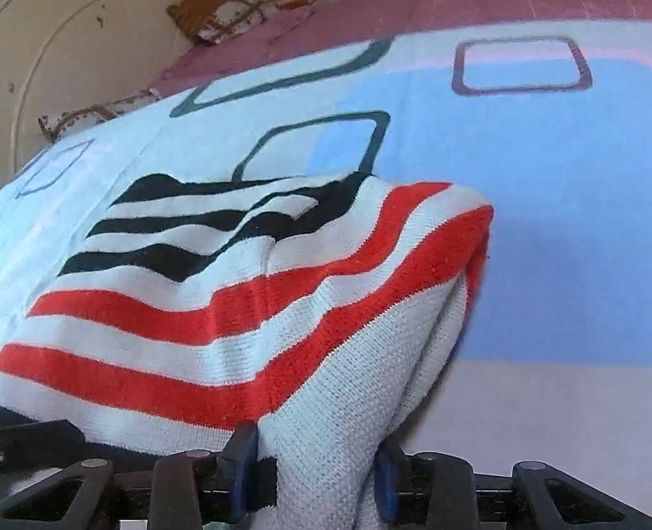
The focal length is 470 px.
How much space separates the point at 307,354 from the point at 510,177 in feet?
0.541

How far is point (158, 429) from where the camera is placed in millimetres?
144

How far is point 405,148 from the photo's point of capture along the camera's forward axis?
29.2 cm

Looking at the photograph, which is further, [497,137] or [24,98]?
[24,98]

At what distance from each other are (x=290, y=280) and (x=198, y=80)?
56.52 inches

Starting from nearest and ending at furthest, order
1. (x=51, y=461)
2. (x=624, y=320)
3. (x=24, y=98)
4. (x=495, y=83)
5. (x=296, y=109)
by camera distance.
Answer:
(x=51, y=461) → (x=624, y=320) → (x=495, y=83) → (x=296, y=109) → (x=24, y=98)

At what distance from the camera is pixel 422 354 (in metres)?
0.142

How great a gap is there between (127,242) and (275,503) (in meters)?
0.156

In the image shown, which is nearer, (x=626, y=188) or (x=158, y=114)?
(x=626, y=188)

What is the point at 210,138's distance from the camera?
1.350 ft

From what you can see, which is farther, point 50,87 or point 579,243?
point 50,87

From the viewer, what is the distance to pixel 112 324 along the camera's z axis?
0.565 ft

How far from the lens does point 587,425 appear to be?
0.137 m

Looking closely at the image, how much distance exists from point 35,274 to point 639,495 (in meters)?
0.439

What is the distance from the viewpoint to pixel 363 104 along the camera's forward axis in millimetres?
355

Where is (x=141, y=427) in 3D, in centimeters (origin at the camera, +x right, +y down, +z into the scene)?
(-6.4, 5.5, 14.6)

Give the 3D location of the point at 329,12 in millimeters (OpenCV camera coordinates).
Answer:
(19, -1015, 1689)

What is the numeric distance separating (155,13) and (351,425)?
1.864 meters

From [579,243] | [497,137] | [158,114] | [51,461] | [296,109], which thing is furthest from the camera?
[158,114]

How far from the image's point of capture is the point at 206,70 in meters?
1.460

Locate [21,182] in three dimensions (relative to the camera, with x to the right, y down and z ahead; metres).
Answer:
(-0.456, -0.140, 0.598)

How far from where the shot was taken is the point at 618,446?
127mm

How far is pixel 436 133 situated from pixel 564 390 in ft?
0.639
